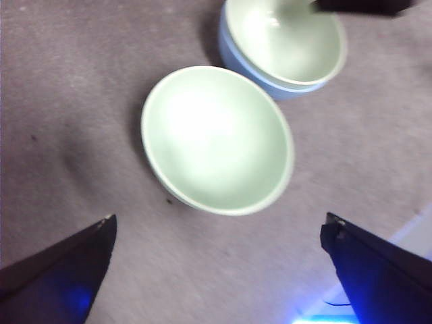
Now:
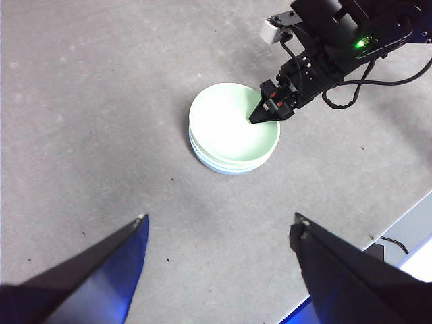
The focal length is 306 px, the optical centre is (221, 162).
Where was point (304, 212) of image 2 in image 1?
[346, 168]
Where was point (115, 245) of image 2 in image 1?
on the gripper
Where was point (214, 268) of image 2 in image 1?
[232, 223]
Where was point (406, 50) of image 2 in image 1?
out of view
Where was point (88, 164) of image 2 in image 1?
[54, 39]
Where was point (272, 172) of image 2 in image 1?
[311, 112]
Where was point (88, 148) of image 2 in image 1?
[57, 16]
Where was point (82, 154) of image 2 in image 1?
[46, 22]
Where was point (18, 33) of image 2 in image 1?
out of view
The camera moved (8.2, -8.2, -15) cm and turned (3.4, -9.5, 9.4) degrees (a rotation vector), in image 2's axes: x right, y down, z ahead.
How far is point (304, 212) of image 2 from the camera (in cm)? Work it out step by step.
Match in image 1: (346, 168)
Lens distortion: small
Without the rotation = (346, 168) rotated by (-3.4, 9.5, -9.4) degrees = (411, 161)
Shift in x = 411 - 304 = 107 px
Pixels from centre = 411 - 221 = 190 px
Depth = (focal length * move right - pixels from centre * move ahead) / shift = (306 * 8.2 - 190 * (-15)) / 107 = (2509.2 - (-2850)) / 107 = 5359.2 / 107 = 50.1 cm
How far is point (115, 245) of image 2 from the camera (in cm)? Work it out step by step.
Match in image 1: it moves with the camera, so can't triangulate
Depth by eye: about 9.9 cm
